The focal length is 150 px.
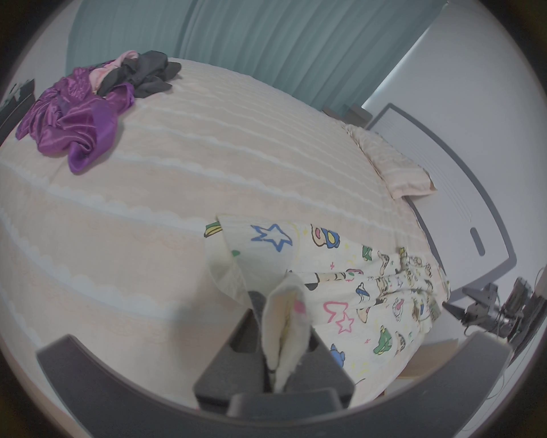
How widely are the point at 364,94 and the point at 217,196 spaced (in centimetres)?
186.5

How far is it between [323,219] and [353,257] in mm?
74

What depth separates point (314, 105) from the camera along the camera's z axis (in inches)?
48.76

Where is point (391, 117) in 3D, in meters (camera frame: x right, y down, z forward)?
(0.986, -0.843, 0.858)

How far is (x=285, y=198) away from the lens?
209 mm

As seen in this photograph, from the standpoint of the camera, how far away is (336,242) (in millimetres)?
185

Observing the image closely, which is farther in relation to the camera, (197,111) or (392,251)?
(392,251)

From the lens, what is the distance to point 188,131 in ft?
0.649

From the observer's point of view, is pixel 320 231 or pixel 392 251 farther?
pixel 392 251

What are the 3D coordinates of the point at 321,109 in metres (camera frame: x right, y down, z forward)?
(0.513, -1.149, 1.287)

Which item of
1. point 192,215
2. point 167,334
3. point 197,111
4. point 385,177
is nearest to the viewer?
point 167,334

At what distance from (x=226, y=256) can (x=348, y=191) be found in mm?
318

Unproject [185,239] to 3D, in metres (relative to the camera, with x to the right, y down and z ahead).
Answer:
(-0.079, 0.019, 0.122)

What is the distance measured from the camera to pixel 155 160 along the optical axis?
14.6cm

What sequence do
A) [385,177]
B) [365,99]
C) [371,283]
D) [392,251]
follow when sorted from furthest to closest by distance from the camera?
1. [365,99]
2. [385,177]
3. [392,251]
4. [371,283]

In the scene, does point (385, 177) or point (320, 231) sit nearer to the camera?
point (320, 231)

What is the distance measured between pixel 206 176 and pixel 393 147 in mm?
1259

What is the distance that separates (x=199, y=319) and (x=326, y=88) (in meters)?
1.743

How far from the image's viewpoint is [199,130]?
210mm

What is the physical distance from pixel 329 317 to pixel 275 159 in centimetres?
24.9

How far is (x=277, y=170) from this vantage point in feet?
0.781

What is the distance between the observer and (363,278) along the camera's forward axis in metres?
0.169

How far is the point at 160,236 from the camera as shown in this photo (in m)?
0.112
